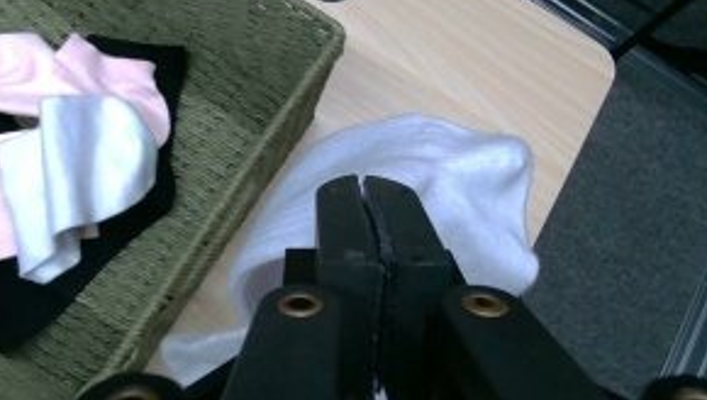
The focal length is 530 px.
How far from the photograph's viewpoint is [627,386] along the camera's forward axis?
3.504 ft

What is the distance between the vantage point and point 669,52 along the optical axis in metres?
1.210

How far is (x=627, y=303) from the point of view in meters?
1.100

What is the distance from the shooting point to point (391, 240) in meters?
0.086

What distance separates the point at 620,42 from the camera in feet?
4.093

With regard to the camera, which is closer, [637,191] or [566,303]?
[566,303]

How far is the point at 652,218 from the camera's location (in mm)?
1151

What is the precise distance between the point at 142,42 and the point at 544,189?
0.327 metres

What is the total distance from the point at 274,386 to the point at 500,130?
403 millimetres

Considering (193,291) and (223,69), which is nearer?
(193,291)

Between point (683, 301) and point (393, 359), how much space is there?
4.094ft

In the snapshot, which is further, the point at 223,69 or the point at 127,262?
the point at 223,69

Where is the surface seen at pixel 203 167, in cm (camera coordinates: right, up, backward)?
(-10.8, 2.4, -37.3)

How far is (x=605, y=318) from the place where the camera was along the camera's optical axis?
3.559 ft

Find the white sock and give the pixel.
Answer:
(457, 193)

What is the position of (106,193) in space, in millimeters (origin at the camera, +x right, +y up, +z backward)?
(-152, 4, -314)

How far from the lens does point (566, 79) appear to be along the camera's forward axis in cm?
45.5

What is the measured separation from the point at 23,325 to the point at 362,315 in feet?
1.056
